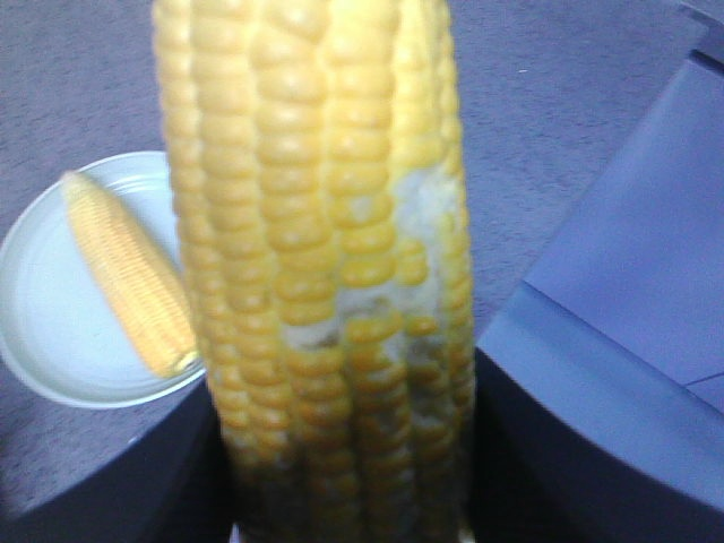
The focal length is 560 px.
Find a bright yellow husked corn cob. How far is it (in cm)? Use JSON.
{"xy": [312, 125], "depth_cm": 7.5}
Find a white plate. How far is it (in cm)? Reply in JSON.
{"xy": [63, 344], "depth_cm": 39.3}
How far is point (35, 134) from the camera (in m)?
0.475
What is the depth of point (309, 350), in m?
0.083
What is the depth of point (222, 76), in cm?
7.5
